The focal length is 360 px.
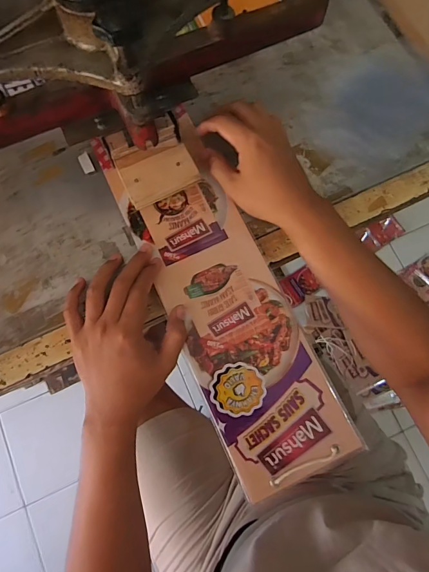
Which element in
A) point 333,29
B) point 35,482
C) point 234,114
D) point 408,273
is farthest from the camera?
point 408,273

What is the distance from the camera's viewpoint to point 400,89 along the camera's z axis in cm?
46.5

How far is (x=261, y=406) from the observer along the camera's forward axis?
1.226 ft

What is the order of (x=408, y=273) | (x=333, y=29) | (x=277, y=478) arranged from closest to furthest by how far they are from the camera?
(x=277, y=478) → (x=333, y=29) → (x=408, y=273)

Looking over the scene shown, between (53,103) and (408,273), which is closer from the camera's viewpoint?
(53,103)

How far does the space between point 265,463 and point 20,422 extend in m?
1.144

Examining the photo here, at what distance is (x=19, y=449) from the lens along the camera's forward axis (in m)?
1.208

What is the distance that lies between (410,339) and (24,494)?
4.281ft

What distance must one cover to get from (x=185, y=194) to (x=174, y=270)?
0.093 metres

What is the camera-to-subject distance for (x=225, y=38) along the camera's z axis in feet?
1.259

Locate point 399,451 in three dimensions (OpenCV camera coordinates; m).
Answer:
(0.281, 0.253, 0.555)

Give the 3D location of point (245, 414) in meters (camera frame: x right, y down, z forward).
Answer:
(0.032, 0.131, 0.372)

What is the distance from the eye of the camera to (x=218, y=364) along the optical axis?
38.4 cm

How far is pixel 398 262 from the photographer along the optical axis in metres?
1.409

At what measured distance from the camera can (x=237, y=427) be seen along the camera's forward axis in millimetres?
368

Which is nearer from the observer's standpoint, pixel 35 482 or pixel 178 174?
pixel 178 174

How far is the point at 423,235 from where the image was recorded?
157.7 centimetres

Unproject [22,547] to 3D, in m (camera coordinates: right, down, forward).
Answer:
(-0.615, 0.840, 1.169)

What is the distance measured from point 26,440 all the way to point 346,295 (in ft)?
4.041

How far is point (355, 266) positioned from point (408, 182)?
14.4cm

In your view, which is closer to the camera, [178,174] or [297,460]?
[297,460]

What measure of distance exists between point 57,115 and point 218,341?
29.7cm

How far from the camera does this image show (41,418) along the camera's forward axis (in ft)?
4.038
